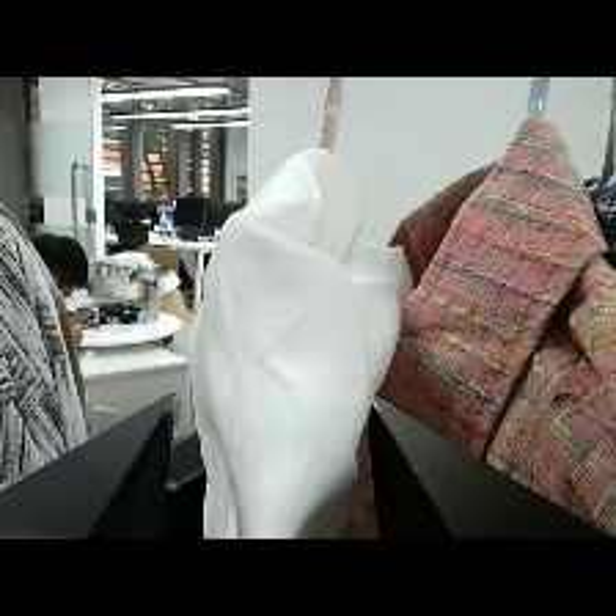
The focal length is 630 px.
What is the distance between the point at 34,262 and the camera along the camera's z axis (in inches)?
32.04

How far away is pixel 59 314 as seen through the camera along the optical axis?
0.81 metres

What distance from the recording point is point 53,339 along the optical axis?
2.517 feet
